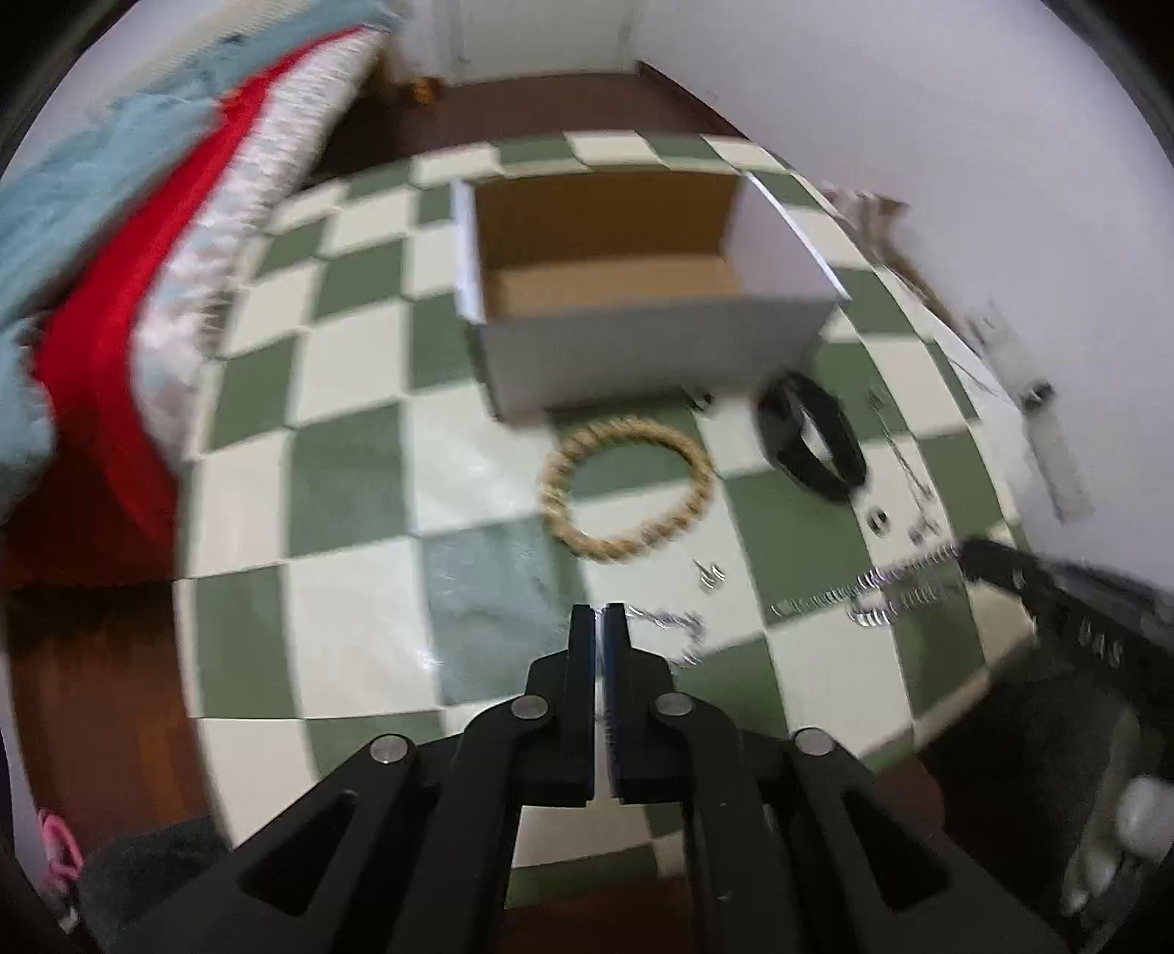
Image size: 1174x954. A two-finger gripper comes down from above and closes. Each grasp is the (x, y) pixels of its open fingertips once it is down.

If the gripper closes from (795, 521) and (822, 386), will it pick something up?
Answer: No

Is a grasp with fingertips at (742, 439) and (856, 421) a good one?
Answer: Yes

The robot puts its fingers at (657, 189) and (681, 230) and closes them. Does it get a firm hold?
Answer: Yes

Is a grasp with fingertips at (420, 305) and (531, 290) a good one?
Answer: Yes

